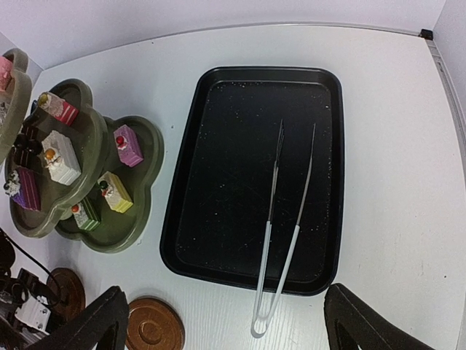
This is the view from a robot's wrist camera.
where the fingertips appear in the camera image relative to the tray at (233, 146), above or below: Below.
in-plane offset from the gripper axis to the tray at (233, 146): 1 cm to the right; 4 cm down.
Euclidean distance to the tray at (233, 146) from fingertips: 31 cm.
